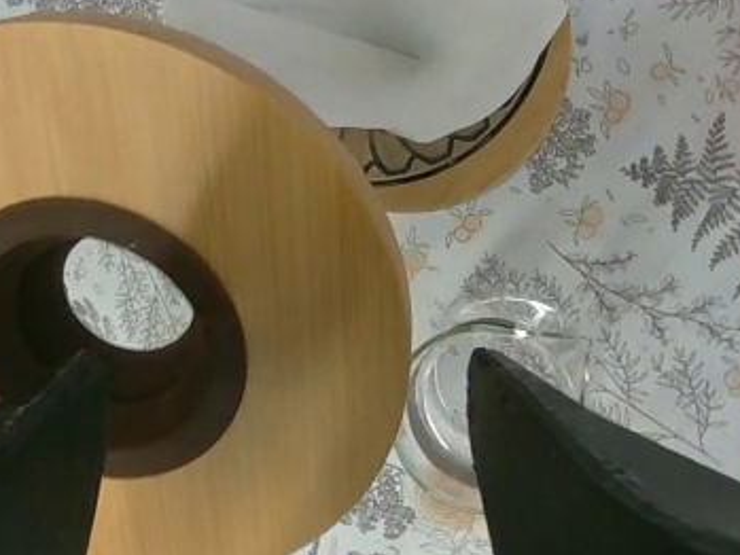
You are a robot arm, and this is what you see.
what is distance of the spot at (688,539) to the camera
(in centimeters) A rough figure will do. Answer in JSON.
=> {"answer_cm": 7}
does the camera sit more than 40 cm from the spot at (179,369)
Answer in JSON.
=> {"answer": false}
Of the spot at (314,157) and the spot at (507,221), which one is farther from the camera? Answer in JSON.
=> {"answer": "spot at (507,221)"}
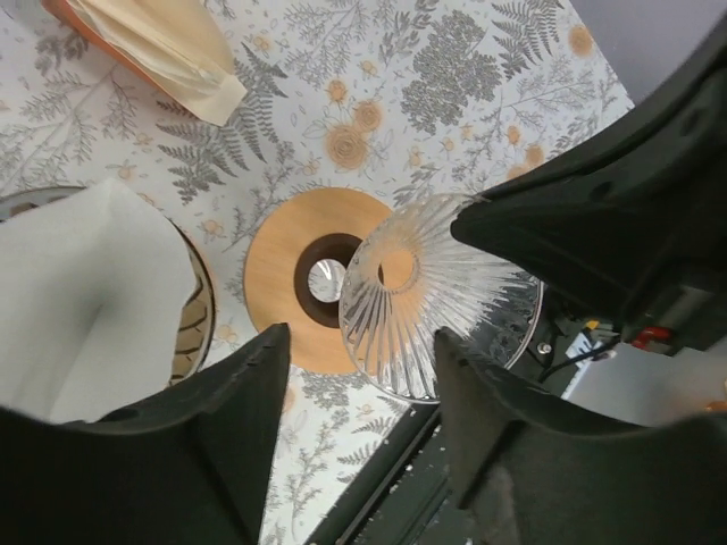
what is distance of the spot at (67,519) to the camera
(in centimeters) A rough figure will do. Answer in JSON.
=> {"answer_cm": 4}
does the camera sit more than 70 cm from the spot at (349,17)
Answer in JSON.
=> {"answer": false}
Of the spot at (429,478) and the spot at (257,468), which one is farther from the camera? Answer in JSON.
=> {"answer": "spot at (429,478)"}
